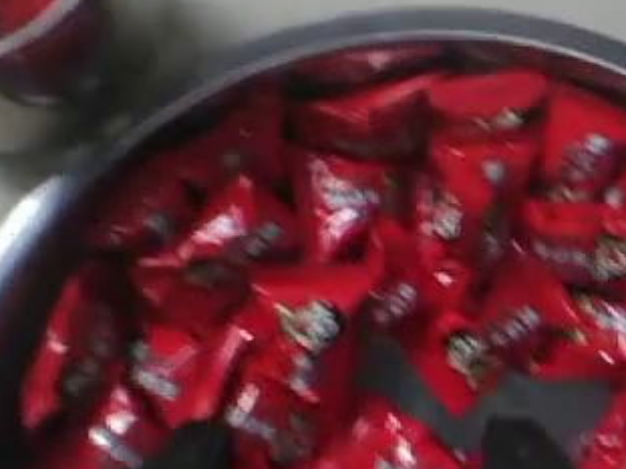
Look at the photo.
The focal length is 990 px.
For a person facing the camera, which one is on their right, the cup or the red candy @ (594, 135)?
the cup

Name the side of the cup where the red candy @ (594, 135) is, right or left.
right

